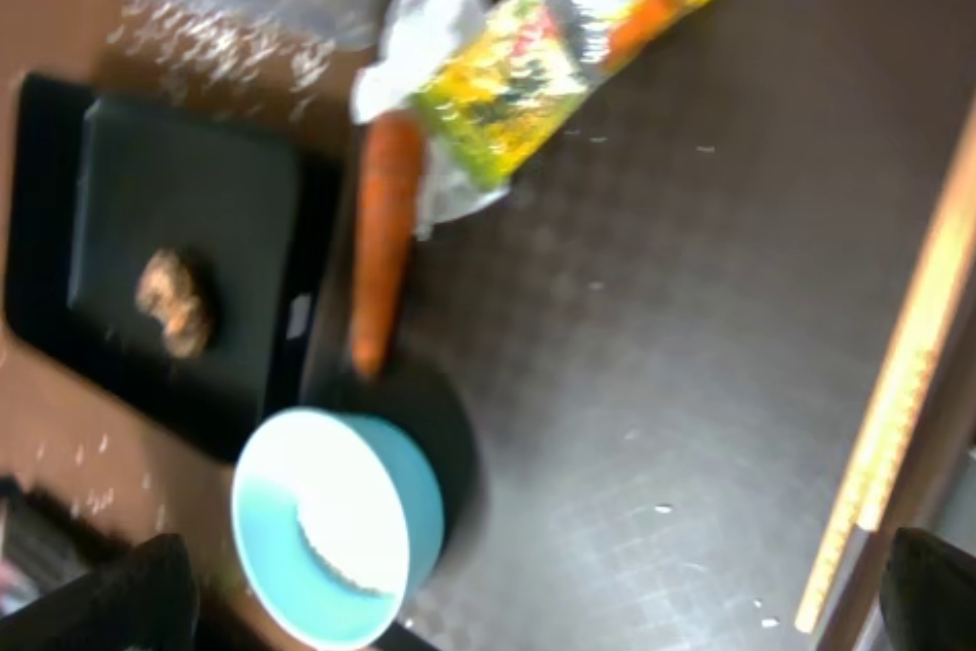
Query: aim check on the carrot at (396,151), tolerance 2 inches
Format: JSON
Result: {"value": false}
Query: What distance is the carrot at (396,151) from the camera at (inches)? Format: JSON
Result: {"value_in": 12.5}
